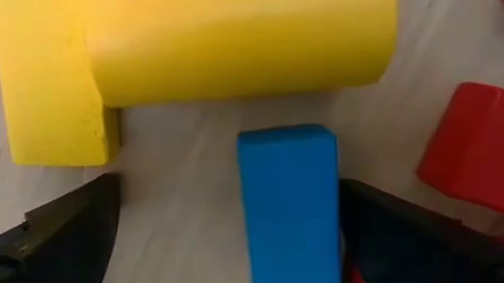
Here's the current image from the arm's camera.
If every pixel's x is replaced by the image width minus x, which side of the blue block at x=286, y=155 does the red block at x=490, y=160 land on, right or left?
left

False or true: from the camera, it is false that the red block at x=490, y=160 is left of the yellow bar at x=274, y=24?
true

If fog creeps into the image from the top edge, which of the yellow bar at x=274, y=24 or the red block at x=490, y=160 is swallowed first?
the yellow bar

